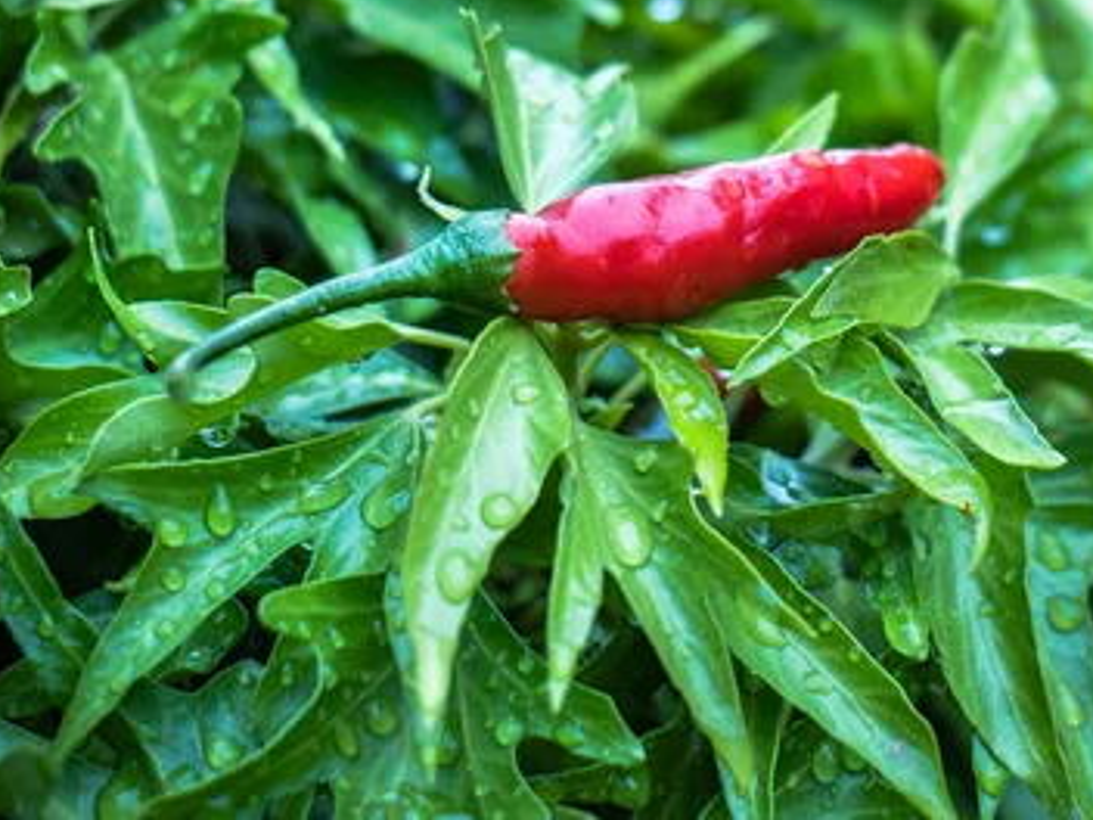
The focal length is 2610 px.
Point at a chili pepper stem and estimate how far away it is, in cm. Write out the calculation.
Position in the image: (386, 281)
Endpoints: (169, 364), (510, 243)
Size in pixels = √((510 - 169)² + (364 - 243)²) = 362 px
True size ≈ 3.5 cm
Depth = focal length · true size / size in pixels = 2610 · 3.5 / 362 = 25.2 cm
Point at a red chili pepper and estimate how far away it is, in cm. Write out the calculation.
Position in the image: (628, 246)
Endpoints: (169, 371), (939, 178)
Size in pixels = √((939 - 169)² + (371 - 178)²) = 794 px
True size ≈ 8.0 cm
Depth = focal length · true size / size in pixels = 2610 · 8.0 / 794 = 26.3 cm
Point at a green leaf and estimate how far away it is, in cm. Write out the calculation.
Position in the image: (476, 492)
Endpoints: (426, 722), (526, 327)
Size in pixels = √((526 - 426)² + (722 - 327)²) = 407 px
True size ≈ 3.8 cm
Depth = focal length · true size / size in pixels = 2610 · 3.8 / 407 = 24.4 cm
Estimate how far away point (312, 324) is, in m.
0.248
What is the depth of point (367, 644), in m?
0.242
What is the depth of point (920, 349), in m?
0.265
